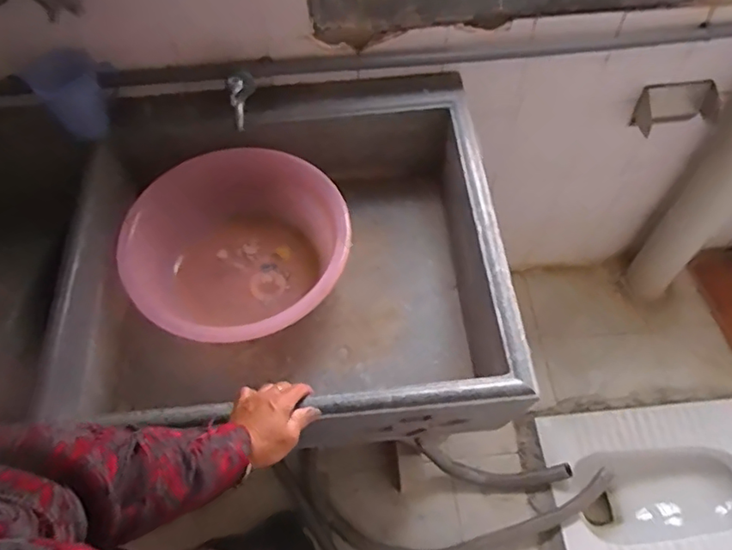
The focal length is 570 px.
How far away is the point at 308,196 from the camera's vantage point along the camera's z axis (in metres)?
1.045

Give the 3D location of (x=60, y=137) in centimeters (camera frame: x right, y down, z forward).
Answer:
(-57.3, -25.9, 106.1)

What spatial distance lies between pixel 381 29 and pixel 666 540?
4.265 ft

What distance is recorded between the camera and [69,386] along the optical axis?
0.769 m

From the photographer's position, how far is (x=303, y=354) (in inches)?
36.91

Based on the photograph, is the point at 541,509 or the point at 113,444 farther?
the point at 541,509

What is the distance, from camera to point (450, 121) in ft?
3.287

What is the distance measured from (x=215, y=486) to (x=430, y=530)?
930 mm

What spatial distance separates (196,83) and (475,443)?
3.502ft

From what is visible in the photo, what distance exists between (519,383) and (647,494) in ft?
3.285

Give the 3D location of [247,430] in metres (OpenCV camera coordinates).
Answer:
(-0.132, 0.174, 0.632)

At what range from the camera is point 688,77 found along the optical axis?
3.609 feet

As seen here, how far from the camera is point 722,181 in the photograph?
134.9 centimetres

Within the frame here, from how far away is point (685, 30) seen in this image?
1.000 metres

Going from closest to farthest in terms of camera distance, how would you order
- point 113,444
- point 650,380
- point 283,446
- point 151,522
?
point 113,444 < point 151,522 < point 283,446 < point 650,380

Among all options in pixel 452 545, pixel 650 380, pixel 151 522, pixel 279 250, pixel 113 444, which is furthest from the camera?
pixel 650 380

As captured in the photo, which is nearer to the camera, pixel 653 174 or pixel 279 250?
pixel 279 250

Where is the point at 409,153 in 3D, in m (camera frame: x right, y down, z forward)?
(0.081, -0.227, 1.056)

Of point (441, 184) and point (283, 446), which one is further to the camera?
point (441, 184)

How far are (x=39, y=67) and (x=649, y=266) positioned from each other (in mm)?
1509

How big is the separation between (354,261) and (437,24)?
1.405ft

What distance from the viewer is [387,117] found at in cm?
100.3

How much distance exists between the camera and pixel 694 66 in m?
1.081
